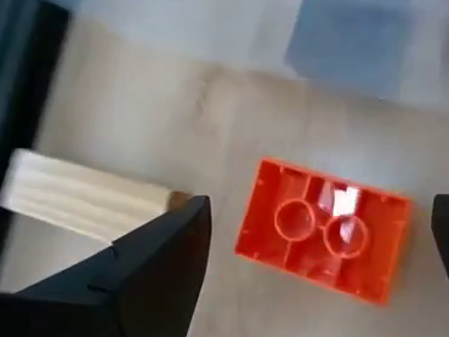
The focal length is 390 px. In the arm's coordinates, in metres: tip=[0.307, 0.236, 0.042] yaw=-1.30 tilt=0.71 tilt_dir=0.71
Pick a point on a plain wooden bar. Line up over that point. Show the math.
Plain wooden bar: at (87, 193)
Going straight down, the gripper lands at: (333, 219)
Offset right in the picture ≈ -0.097 m
Offset up in the picture ≈ 0.013 m
Picture right, in the arm's axes = (cos(yaw), sin(yaw)) = (cos(-1.30), sin(-1.30)) = (0.267, -0.964)
Picture up, in the arm's axes = (-sin(yaw), cos(yaw)) = (0.964, 0.267)
Move = offset right × picture right + offset up × picture up = -0.097 × (0.267, -0.964) + 0.013 × (0.964, 0.267) = (-0.013, 0.097) m
Goal = tip + move = (0.307, 0.236) + (-0.013, 0.097) = (0.294, 0.333) m
Length of the move = √((-0.013)² + 0.097²) = 0.098 m
Lined up before the move (within 0.02 m)? 0.098 ≥ 0.02, so no
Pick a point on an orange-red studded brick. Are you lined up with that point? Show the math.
Orange-red studded brick: at (320, 230)
Going straight down, the gripper lands at: (333, 219)
Offset right in the picture ≈ -0.004 m
Offset up in the picture ≈ -0.003 m
Picture right, in the arm's axes = (cos(yaw), sin(yaw)) = (cos(-1.30), sin(-1.30)) = (0.267, -0.964)
Picture up, in the arm's axes = (-sin(yaw), cos(yaw)) = (0.964, 0.267)
Move = offset right × picture right + offset up × picture up = -0.004 × (0.267, -0.964) + (-0.003) × (0.964, 0.267) = (-0.004, 0.003) m
Goal = tip + move = (0.307, 0.236) + (-0.004, 0.003) = (0.303, 0.239) m
Length of the move = √((-0.004)² + 0.003²) = 0.005 m
Lined up (within 0.02 m)? 0.005 < 0.02, so yes
